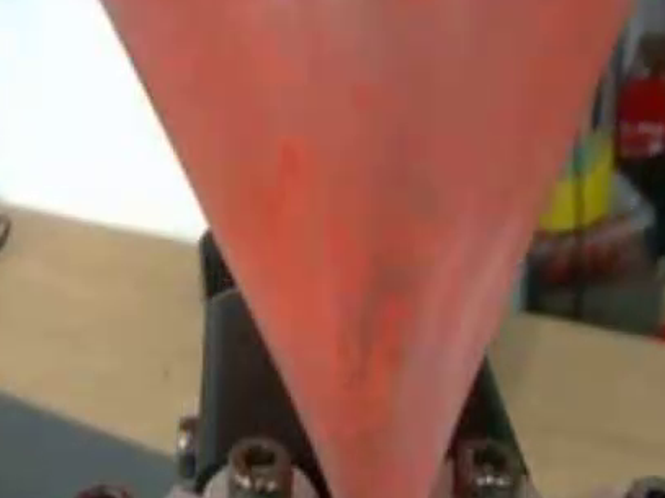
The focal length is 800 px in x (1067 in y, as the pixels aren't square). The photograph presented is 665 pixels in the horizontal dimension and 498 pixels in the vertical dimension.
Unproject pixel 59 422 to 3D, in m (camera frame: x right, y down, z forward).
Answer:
(-0.209, 0.100, 0.588)

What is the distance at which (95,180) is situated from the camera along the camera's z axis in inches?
32.06

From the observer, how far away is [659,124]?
241.3cm

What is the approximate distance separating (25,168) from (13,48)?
0.340 ft

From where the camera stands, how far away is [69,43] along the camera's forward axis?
0.77 m

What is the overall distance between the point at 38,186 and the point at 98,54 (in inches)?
6.12

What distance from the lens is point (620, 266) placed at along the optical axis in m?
0.92

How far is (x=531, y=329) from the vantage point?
0.67 metres

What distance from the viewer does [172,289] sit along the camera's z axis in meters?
0.73

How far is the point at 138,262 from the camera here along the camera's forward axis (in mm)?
760

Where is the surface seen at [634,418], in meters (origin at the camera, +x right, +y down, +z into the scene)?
(0.210, 0.090, 0.579)

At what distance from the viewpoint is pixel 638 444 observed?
55.9 cm

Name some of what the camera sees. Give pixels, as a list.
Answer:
- cup (384,147)

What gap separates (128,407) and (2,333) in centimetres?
15.4
